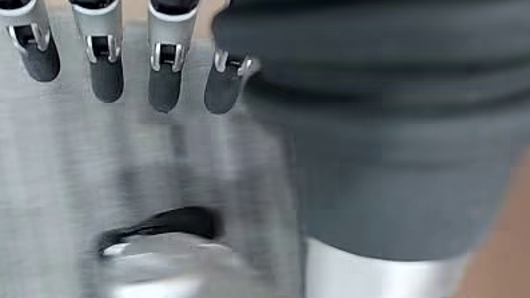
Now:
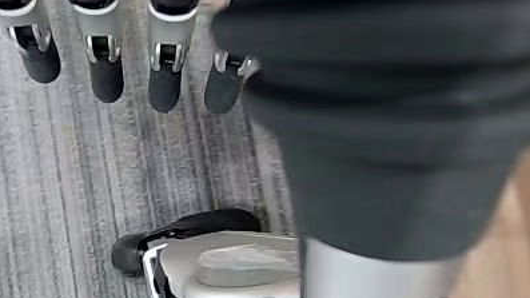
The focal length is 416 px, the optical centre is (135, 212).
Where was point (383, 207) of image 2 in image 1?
on the gripper
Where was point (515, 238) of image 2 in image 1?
hidden
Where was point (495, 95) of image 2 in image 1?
on the gripper
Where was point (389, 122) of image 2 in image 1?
on the gripper
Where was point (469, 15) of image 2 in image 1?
on the gripper
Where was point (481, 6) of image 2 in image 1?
on the gripper
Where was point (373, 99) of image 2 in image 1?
on the gripper
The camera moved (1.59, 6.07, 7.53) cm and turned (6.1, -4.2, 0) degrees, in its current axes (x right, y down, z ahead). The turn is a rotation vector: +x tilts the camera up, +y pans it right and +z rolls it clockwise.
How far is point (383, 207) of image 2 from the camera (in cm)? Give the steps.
Same point in image 1: it moves with the camera, so can't triangulate
Depth by eye ~ 5.6 cm
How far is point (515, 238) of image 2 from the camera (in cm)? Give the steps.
Same point in image 1: hidden, so can't triangulate
Depth by eye ~ 45.0 cm
